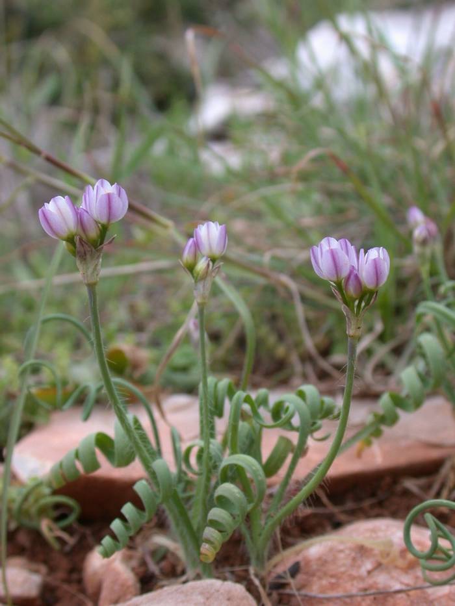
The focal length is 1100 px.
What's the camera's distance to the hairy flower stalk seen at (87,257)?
266 mm

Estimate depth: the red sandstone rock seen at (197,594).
293 mm

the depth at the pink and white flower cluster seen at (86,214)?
263 mm

